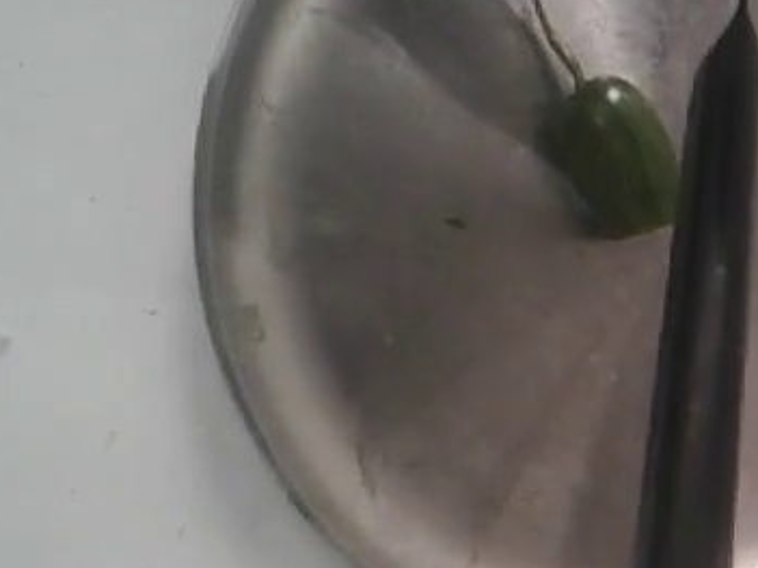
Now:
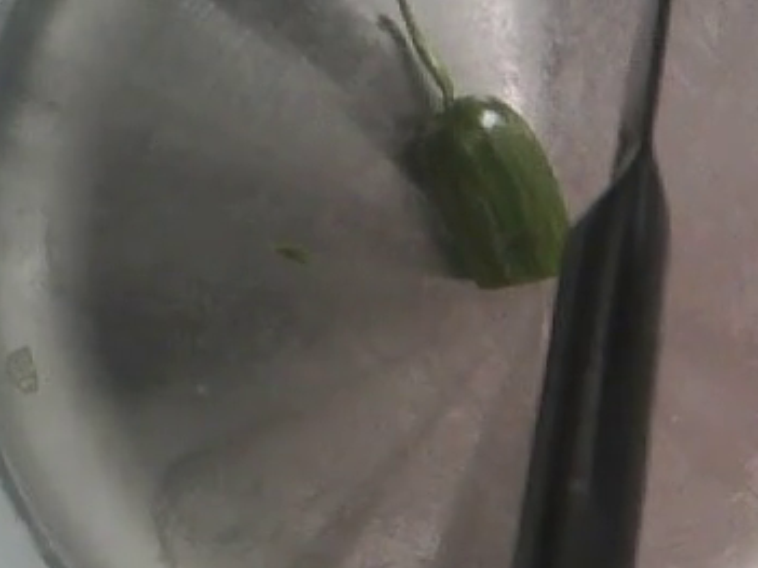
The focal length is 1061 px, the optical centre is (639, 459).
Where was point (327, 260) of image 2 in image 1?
[483, 228]
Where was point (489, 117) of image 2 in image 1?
[614, 93]
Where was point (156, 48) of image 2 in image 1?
[346, 59]
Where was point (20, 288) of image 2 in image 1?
[250, 258]
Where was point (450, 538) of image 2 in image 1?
[595, 466]
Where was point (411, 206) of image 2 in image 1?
[550, 179]
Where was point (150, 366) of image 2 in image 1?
[348, 322]
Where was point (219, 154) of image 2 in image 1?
[396, 144]
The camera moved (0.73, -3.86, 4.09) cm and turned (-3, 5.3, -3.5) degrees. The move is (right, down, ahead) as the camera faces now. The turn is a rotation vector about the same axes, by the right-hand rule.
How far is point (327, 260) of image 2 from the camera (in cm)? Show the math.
Same point in image 1: (483, 228)
Lens distortion: small
Without the rotation = (483, 228) rotated by (3, -5.3, 3.5) degrees = (395, 152)
Parallax in y = 152 - 260 = -108 px
Pixels from centre = 152 - 459 = -307 px
Depth = (focal length * move down - pixels from centre * move ahead) / parallax = (1061 * (-3.86) - (-307) * 4.09) / (-108) = (-4095.46 - (-1255.63)) / (-108) = -2839.83 / (-108) = 26.3 cm
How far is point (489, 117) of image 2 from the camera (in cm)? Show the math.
Same point in image 1: (614, 93)
Lens distortion: small
Without the rotation = (614, 93) rotated by (3, -5.3, 3.5) degrees = (539, 23)
Parallax in y = 23 - 117 = -94 px
Pixels from centre = 23 - 459 = -436 px
Depth = (focal length * move down - pixels from centre * move ahead) / parallax = (1061 * (-3.86) - (-436) * 4.09) / (-94) = (-4095.46 - (-1783.24)) / (-94) = -2312.22 / (-94) = 24.6 cm
